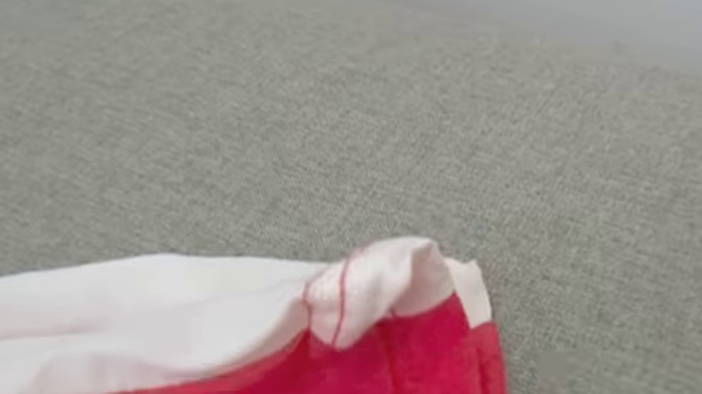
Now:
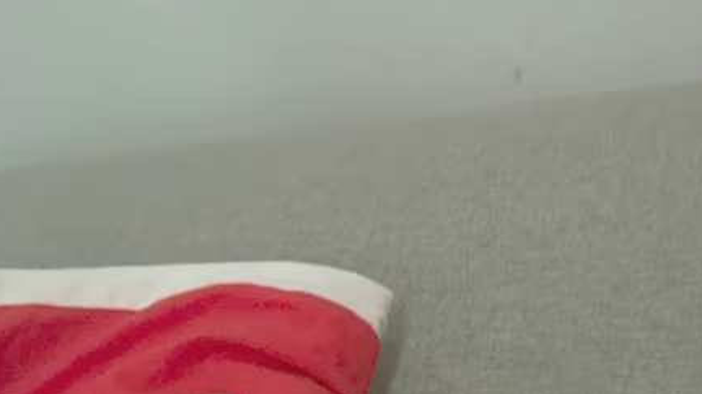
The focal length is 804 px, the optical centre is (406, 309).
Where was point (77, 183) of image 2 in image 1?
out of view
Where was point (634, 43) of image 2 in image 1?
out of view
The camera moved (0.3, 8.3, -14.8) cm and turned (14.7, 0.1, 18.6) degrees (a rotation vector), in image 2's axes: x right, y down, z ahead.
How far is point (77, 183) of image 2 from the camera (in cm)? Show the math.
Same point in image 1: out of view, so can't triangulate
Estimated depth ≈ 44.0 cm
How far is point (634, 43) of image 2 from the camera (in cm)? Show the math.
Same point in image 1: out of view, so can't triangulate
Estimated depth ≈ 52.5 cm
